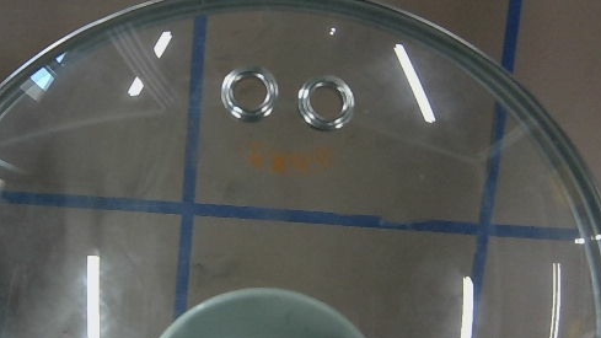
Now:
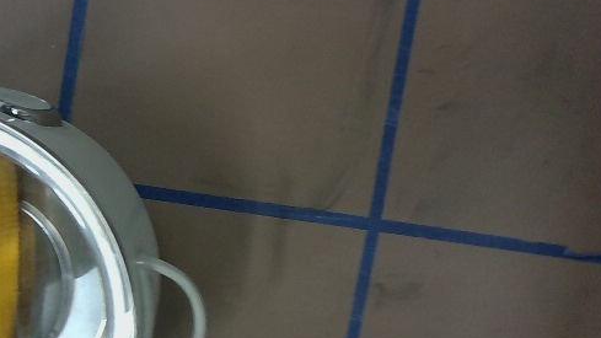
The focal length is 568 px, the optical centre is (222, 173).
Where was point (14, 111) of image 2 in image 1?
out of view
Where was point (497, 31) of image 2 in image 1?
[290, 11]
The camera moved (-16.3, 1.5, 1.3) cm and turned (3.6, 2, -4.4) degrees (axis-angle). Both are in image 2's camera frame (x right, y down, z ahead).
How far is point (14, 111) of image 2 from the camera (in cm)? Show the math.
In image 1: out of view, so can't triangulate
Depth by eye ≈ 31.2 cm
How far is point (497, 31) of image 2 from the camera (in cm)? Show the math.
In image 1: (290, 11)
Lens distortion: small
With the camera's turn undone = (290, 11) rotated by (-3.6, -2, 4.4) degrees = (280, 54)
Shift in x = 280 - 497 = -217 px
Pixels from centre = 280 - 222 = 58 px
Depth = (focal length × move right - pixels from centre × move ahead) / shift = (568 × (-16.3) - 58 × 1.3) / (-217) = (-9258.4 - 75.4) / (-217) = -9333.8 / (-217) = 43.0 cm
